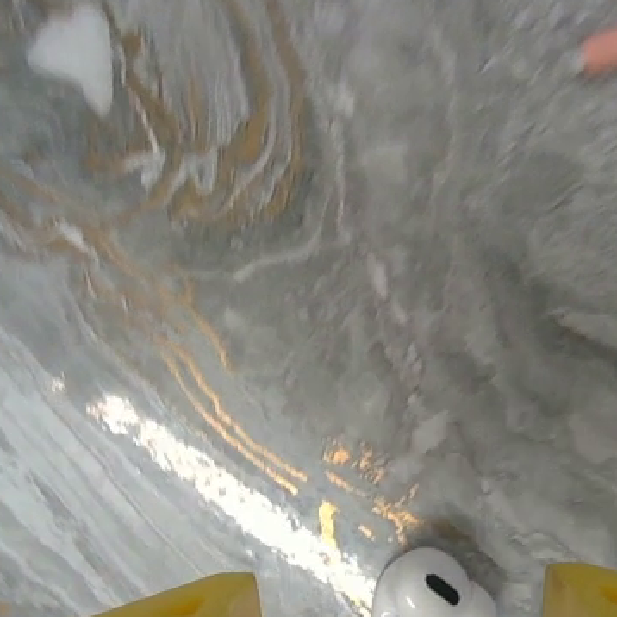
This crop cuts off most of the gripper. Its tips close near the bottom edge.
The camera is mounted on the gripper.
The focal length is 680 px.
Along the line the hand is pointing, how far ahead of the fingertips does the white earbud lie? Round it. 0.02 meters
